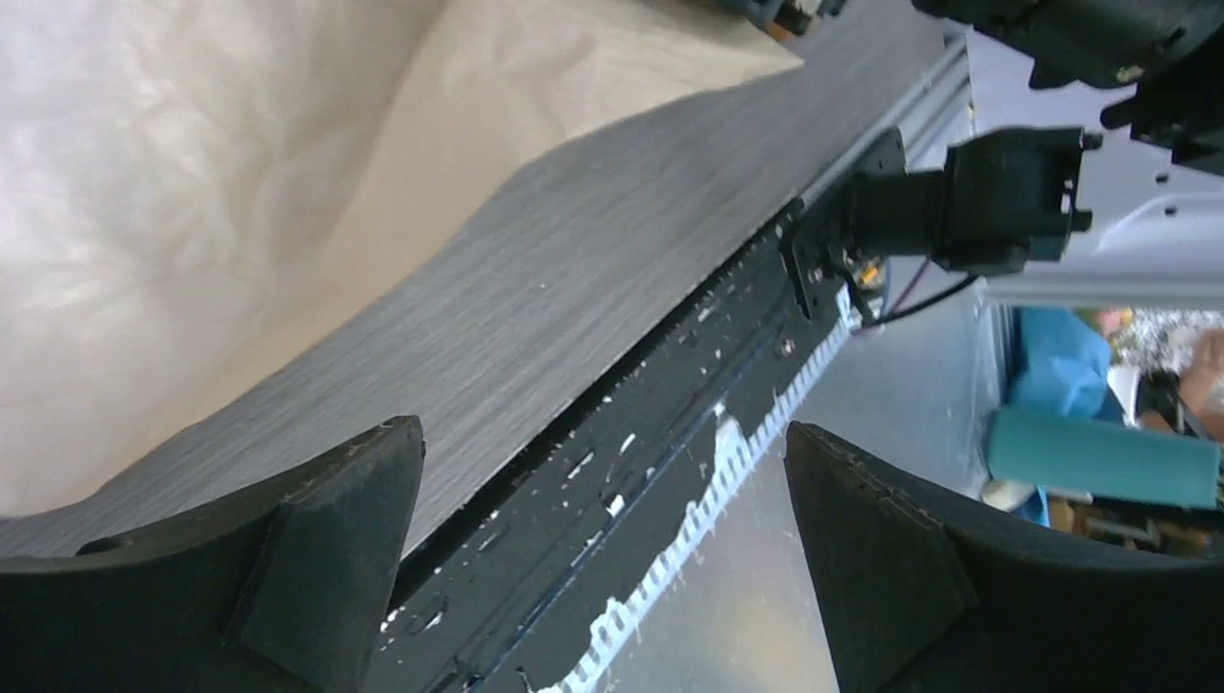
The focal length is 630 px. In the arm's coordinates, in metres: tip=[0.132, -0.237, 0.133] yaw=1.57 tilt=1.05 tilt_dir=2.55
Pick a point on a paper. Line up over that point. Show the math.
Paper: pixel (257, 147)
Going straight down, the gripper lands at: (380, 380)
Error right in the image ≈ -0.042 m
Error up in the image ≈ 0.079 m
Image right, in the arm's axes = (cos(yaw), sin(yaw)) = (cos(1.57), sin(1.57)) = (0.001, 1.000)
Image up, in the arm's axes = (-sin(yaw), cos(yaw)) = (-1.000, 0.001)
Move = error right · image right + error up · image up = -0.042 · (0.001, 1.000) + 0.079 · (-1.000, 0.001) = (-0.079, -0.042) m
Goal = tip + move = (0.132, -0.237) + (-0.079, -0.042) = (0.053, -0.279) m
Length of the move = √((-0.079)² + (-0.042)²) = 0.089 m
Lined up before moving (within 0.02 m)? 0.089 ≥ 0.02, so no
